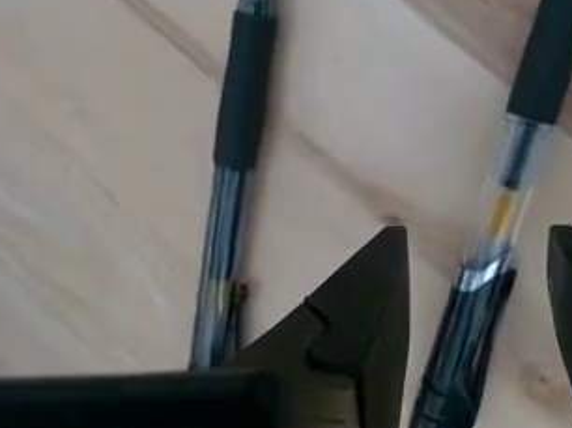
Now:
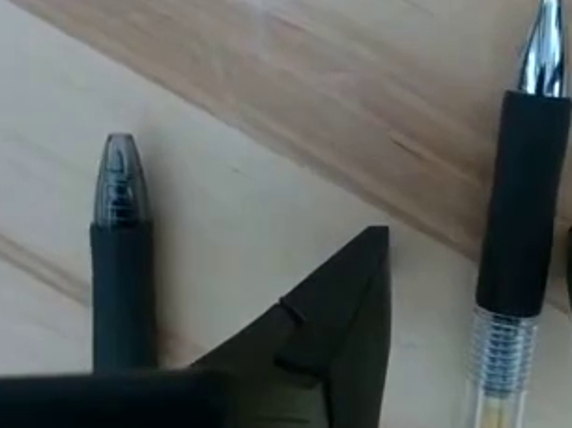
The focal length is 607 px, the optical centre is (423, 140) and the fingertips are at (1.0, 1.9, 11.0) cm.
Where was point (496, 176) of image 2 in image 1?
[536, 21]
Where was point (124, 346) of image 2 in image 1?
[242, 119]
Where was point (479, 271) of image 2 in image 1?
[510, 92]
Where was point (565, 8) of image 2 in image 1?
out of view
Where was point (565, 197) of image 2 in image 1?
out of view
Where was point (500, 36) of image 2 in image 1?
out of view
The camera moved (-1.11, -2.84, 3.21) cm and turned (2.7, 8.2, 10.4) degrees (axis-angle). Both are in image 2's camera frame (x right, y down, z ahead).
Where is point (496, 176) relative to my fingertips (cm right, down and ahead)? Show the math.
Same point in image 1: (536, 21)
Lens distortion: small
Without the rotation = (536, 21) rotated by (-2.7, -8.2, -10.4) degrees = (428, 42)
Disparity in y = 42 - 176 = -134 px
Pixels from centre = 42 - 140 = -98 px
Depth = (focal length * move down - pixels from centre * move ahead) / disparity = (607 * (-2.84) - (-98) * 3.21) / (-134) = (-1723.88 - (-314.58)) / (-134) = -1409.3 / (-134) = 10.5 cm
Right of the camera = (x - centre x) * depth / focal length = (496 - 423) * 10.5 / 607 = 1.3 cm
Down from the camera = (y - centre y) * depth / focal length = (176 - 140) * 10.5 / 607 = 0.6 cm
Offset = (right, down, depth) - fingertips = (1.3, 0.6, 10.5) - (1.0, 1.9, 11.0) = (0.3, -1.3, -0.5) cm
Is that point where the fingertips would close? maybe
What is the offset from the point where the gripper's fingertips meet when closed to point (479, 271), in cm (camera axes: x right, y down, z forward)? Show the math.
Same point in image 1: (510, 92)
Lens distortion: small
Without the rotation = (510, 92) rotated by (-2.7, -8.2, -10.4) degrees = (416, 114)
Disparity in y = 114 - 271 = -157 px
Pixels from centre = 114 - 140 = -26 px
Depth = (focal length * move down - pixels from centre * move ahead) / disparity = (607 * (-2.84) - (-26) * 3.21) / (-157) = (-1723.88 - (-83.46)) / (-157) = -1640.42 / (-157) = 10.4 cm
Right of the camera = (x - centre x) * depth / focal length = (479 - 423) * 10.4 / 607 = 1.0 cm
Down from the camera = (y - centre y) * depth / focal length = (271 - 140) * 10.4 / 607 = 2.2 cm
Offset = (right, down, depth) - fingertips = (1.0, 2.2, 10.4) - (1.0, 1.9, 11.0) = (0.0, 0.3, -0.6) cm
Is that point where the fingertips would close? yes
